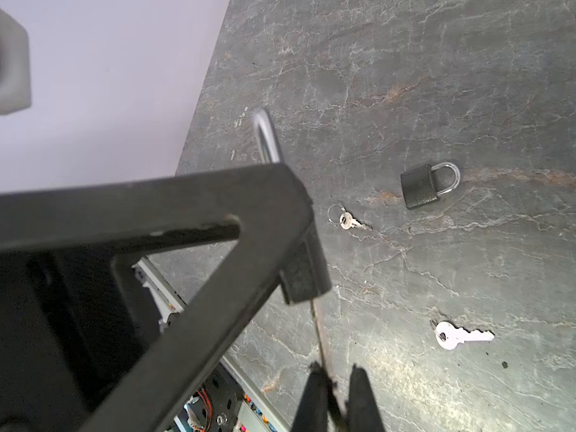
If the gripper ignored the item closer to the image's bottom edge, which of the grey padlock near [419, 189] or the key near [451, 335] would it pick?
the grey padlock

Scanning this image left to right, as in English, would you reach the key near [451, 335] before or after the centre?
after

If the grey padlock swapped spots with whatever lies at the centre of the frame, would the centre item head right or left?
right

If you read the photo like a line of English text, does the grey padlock come before or after the middle?
after

